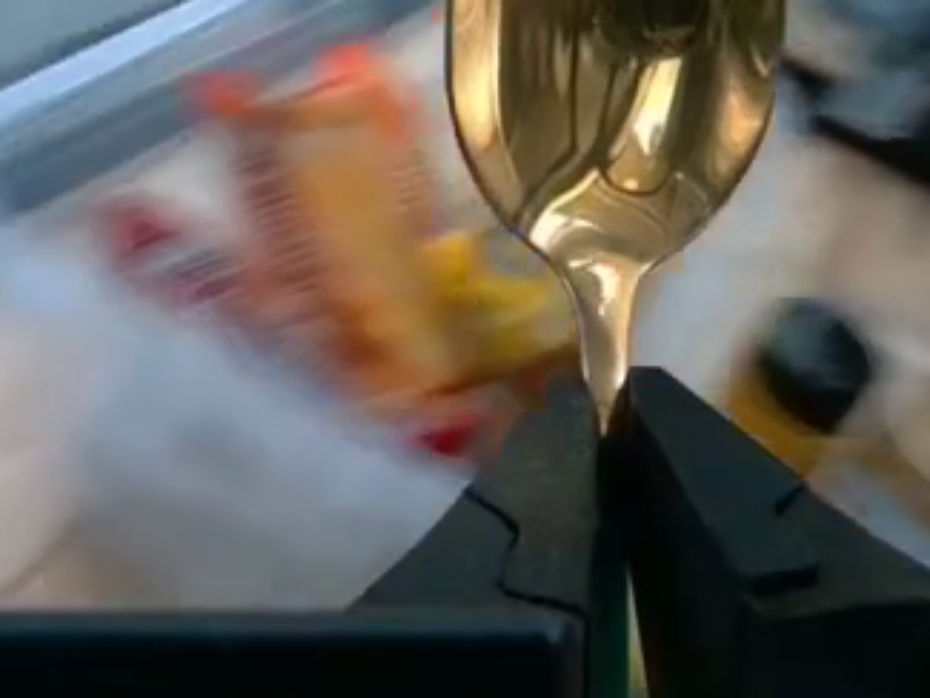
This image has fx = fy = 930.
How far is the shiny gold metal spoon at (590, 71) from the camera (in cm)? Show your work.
Actual size ≈ 3.8 cm
Edge pixels: (451, 67), (771, 78)
Apparent size = sqrt((771 - 451)^2 + (78 - 67)^2) = 320 px
Depth = focal length * actual size / apparent size = 930 * 3.8 / 320 = 11.0 cm
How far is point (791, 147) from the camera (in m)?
0.617
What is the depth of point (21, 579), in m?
0.287
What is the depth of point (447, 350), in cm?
27.5
